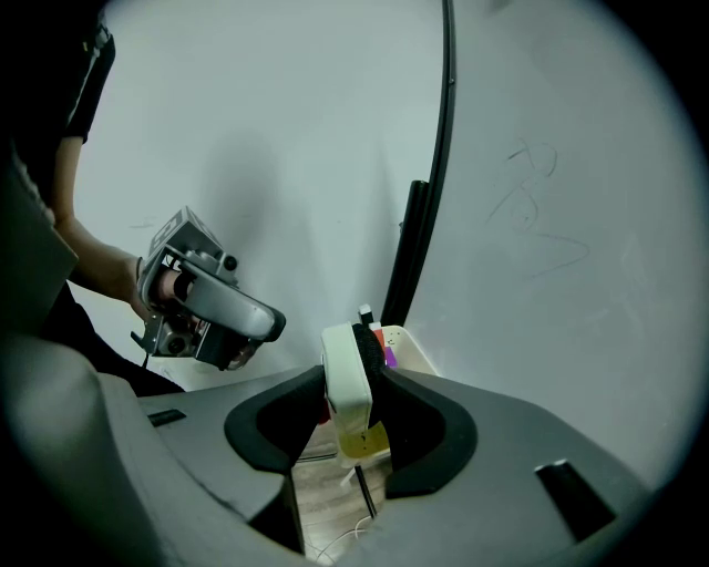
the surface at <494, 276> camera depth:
9.3 cm
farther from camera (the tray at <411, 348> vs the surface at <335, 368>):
the tray at <411, 348>
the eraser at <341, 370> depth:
8.9 cm
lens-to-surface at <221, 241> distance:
48.7 cm
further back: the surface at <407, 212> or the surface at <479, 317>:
the surface at <407, 212>
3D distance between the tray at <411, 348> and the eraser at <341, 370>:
12.1 cm
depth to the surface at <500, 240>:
8.9 cm
